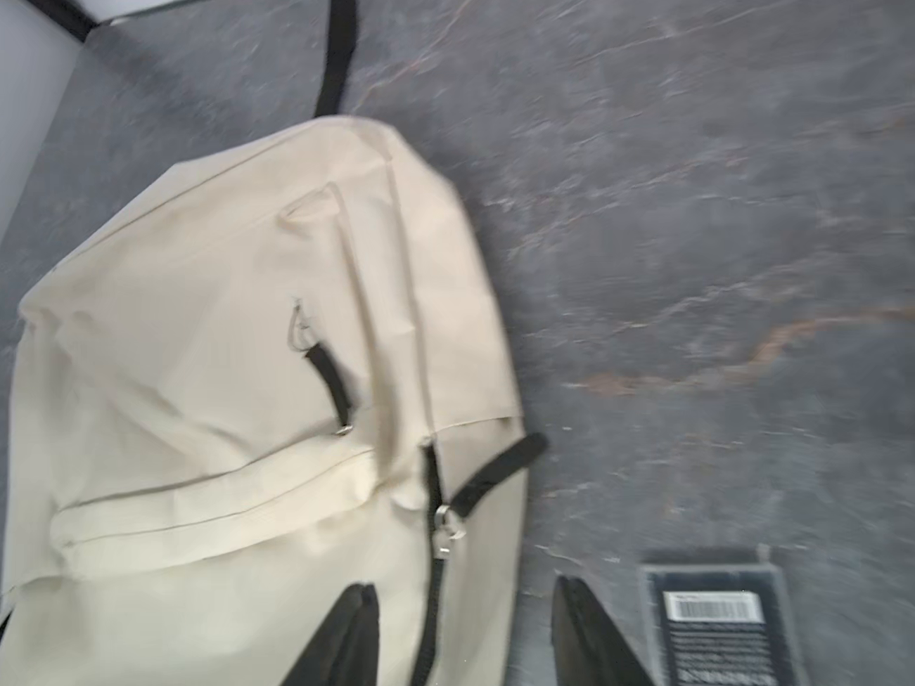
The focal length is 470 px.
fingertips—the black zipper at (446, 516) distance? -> My estimate: 4 in.
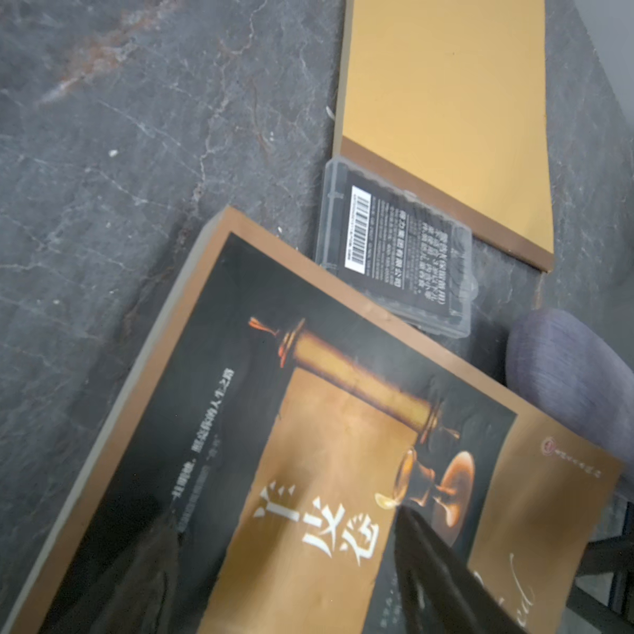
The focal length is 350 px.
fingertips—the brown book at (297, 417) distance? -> My estimate: 1 in.
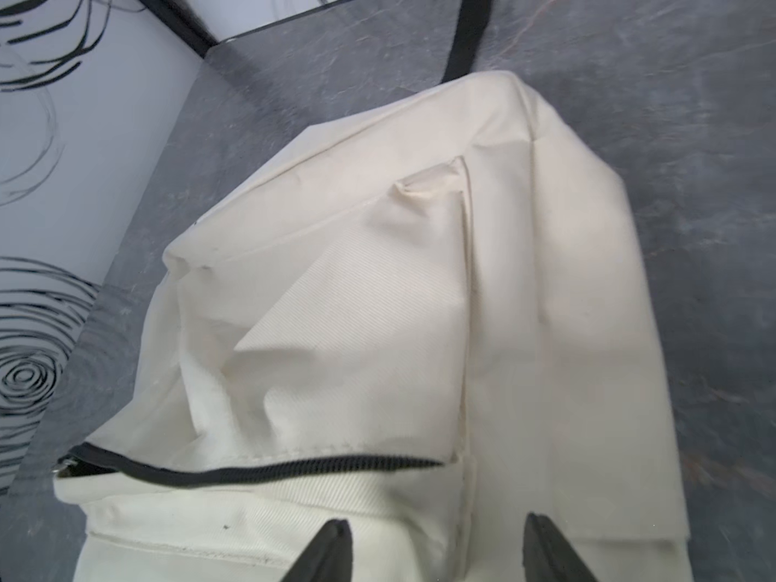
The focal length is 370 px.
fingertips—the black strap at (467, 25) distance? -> My estimate: 14 in.
